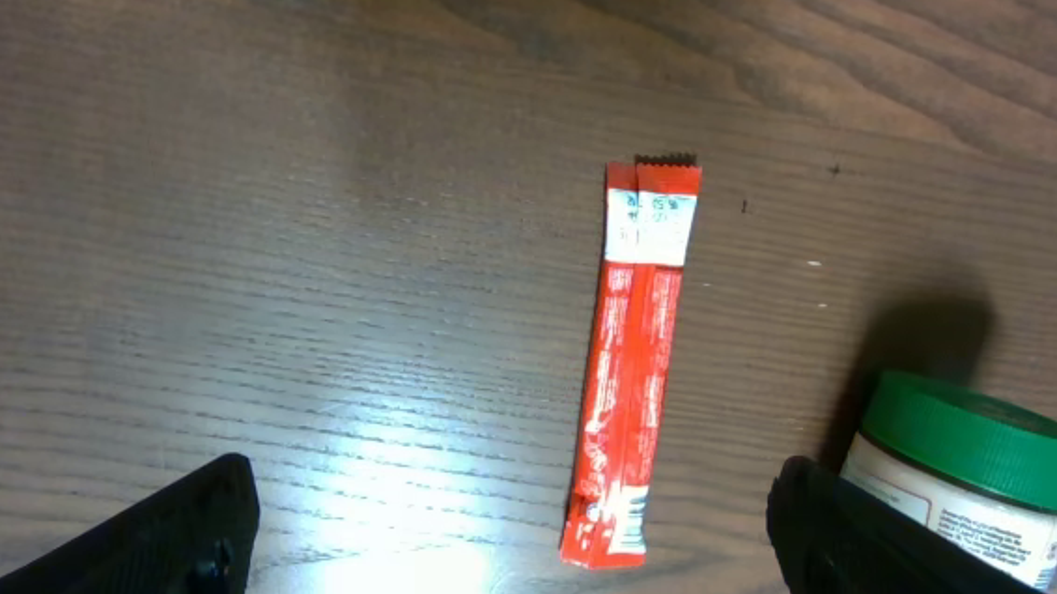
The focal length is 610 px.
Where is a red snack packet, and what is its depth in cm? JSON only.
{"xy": [650, 187], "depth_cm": 21.4}
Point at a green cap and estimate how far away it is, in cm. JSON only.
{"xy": [983, 441], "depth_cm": 19.6}
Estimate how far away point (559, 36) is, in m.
0.202
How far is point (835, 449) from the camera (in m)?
0.254
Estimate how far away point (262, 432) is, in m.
0.214
